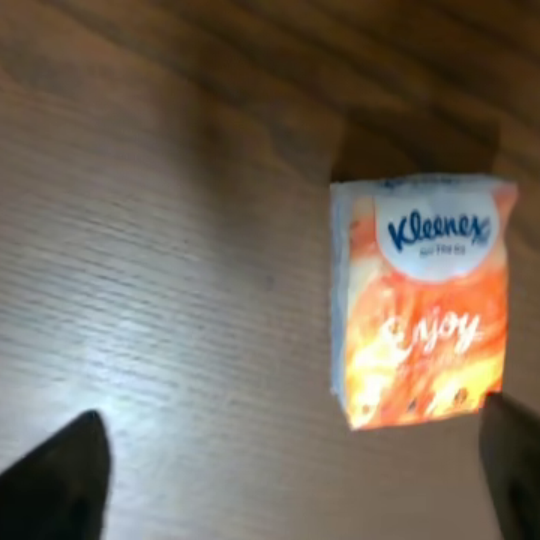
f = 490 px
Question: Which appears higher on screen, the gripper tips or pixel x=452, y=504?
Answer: The gripper tips.

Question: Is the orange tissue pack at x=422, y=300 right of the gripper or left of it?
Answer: Right.

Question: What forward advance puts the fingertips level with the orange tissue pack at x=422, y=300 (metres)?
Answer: Roughly 0.049 m.

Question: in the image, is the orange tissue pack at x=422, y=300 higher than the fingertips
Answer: Yes.

